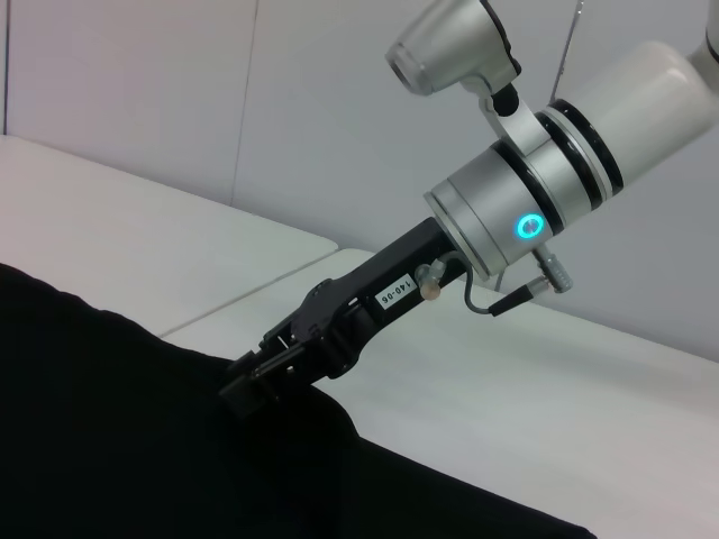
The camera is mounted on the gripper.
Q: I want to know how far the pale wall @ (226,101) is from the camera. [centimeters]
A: In this image, the depth of the pale wall @ (226,101) is roughly 92.5 centimeters.
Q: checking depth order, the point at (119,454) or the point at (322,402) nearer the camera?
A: The point at (119,454) and the point at (322,402) differ in depth, and the closer of them is the point at (119,454).
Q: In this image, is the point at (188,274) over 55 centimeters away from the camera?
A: Yes
